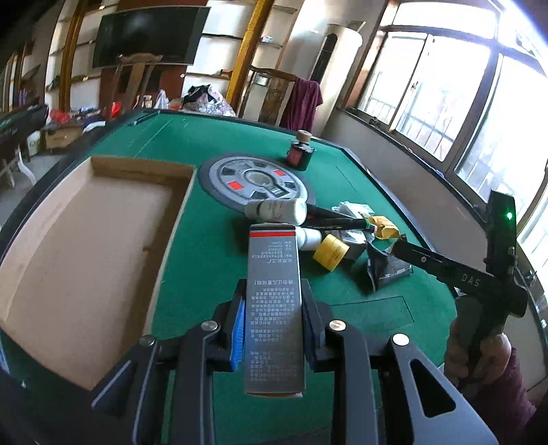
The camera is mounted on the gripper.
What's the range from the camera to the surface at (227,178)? The depth is 36.3cm.
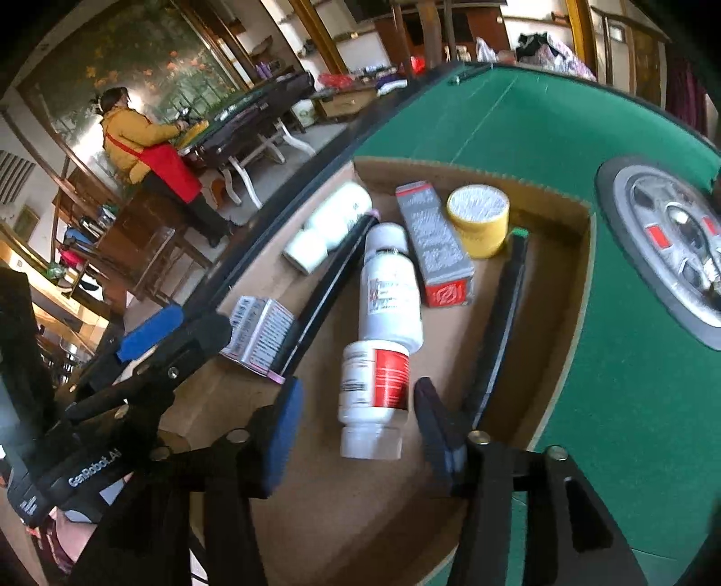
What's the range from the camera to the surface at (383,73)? The depth is 166.9cm.
